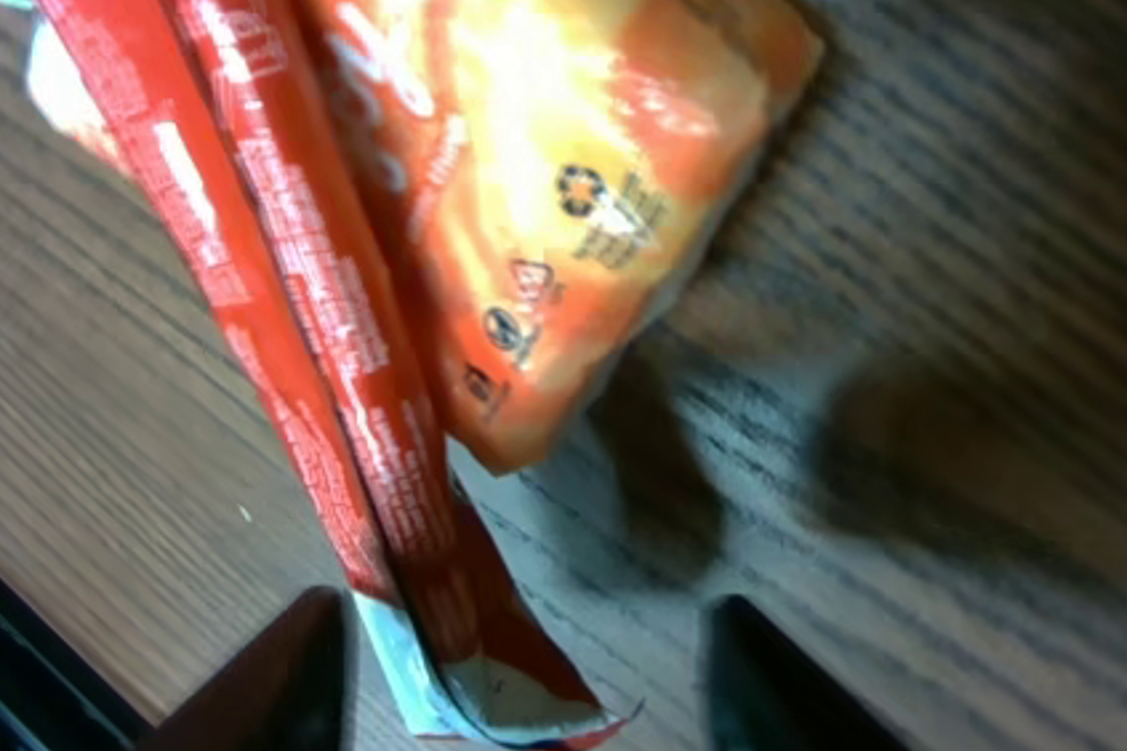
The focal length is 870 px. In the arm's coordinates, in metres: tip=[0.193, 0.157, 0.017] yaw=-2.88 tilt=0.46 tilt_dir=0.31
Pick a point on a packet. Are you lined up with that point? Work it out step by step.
Packet: at (209, 107)
Going straight down, the gripper lands at: (628, 495)
Error right in the image: about -0.031 m
Error up in the image: about 0.056 m
Image right, in the arm's axes = (cos(yaw), sin(yaw)) = (cos(-2.88), sin(-2.88)) = (-0.966, -0.259)
Image up, in the arm's axes = (-sin(yaw), cos(yaw)) = (0.259, -0.966)
Move = error right * image right + error up * image up = -0.031 * (-0.966, -0.259) + 0.056 * (0.259, -0.966) = (0.044, -0.046) m
New position = tip + move = (0.193, 0.157) + (0.044, -0.046) = (0.237, 0.111) m
Distance to move = sqrt(0.044^2 + (-0.046)^2) = 0.064 m
Lined up (within 0.02 m)? 0.064 >= 0.02, so no
